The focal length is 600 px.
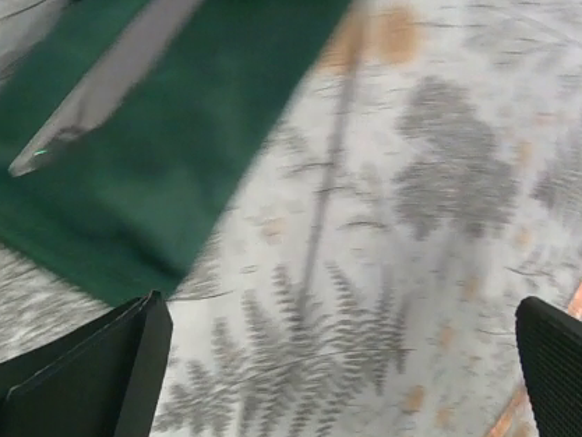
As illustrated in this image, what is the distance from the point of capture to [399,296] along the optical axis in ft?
1.096

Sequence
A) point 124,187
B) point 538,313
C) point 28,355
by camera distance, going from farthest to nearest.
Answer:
point 124,187, point 538,313, point 28,355

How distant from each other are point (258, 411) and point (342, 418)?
0.059m

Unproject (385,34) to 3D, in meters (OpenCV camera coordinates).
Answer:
(0.047, -0.090, 0.292)

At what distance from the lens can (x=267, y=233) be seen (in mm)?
271

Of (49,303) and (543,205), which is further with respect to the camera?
(543,205)

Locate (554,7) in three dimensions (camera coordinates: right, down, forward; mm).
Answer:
(172, -138, 377)

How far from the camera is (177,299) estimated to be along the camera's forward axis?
24.9cm

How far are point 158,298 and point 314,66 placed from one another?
0.136 m

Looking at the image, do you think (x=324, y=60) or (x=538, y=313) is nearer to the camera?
(x=538, y=313)

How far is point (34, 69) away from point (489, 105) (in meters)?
0.255

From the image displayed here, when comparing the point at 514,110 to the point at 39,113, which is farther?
the point at 514,110

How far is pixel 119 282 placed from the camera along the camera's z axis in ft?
0.696

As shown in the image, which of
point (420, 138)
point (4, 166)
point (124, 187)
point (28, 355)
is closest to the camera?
point (28, 355)

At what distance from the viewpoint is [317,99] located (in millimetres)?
274

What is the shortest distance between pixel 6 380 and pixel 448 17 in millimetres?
290

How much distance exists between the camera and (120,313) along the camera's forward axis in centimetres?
12.9

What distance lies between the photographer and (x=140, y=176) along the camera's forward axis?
217 mm

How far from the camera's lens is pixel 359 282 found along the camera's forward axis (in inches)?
12.28

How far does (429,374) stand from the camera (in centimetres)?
36.3

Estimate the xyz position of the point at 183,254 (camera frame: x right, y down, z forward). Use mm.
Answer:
(-39, 14, 228)

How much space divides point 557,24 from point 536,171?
9.7 centimetres

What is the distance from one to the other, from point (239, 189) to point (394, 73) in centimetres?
11.3
